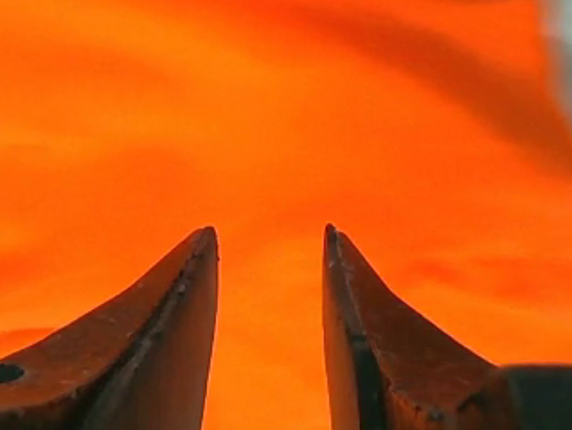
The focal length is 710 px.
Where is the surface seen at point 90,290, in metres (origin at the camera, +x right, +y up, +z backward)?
(-0.067, -0.026, -0.246)

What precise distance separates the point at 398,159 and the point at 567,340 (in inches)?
4.51

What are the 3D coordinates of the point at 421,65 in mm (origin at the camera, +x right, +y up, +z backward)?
(40, 44, -207)

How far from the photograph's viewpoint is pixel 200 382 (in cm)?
12.5

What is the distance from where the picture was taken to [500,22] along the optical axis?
20.2 centimetres

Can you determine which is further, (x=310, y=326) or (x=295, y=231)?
(x=310, y=326)

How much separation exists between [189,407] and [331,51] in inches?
4.77

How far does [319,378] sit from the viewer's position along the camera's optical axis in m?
0.284

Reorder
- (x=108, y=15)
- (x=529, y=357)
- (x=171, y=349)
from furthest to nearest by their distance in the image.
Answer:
1. (x=529, y=357)
2. (x=108, y=15)
3. (x=171, y=349)

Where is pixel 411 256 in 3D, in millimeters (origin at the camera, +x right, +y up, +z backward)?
(44, -14, -248)

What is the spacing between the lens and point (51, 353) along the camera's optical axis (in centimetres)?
8.5

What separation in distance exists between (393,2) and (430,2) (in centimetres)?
1.1

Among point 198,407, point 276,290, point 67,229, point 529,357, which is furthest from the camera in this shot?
point 529,357

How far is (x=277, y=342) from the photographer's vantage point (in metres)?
0.270

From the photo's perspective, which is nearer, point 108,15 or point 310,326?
point 108,15

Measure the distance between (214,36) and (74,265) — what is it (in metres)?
0.093

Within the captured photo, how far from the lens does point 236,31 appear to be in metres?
0.196

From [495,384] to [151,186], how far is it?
0.647 ft

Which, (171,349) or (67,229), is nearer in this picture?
(171,349)

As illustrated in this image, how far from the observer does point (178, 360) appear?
10.3 cm

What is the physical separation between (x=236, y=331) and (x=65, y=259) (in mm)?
68

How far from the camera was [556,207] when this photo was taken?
0.237 m

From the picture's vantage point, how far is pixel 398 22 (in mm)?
199
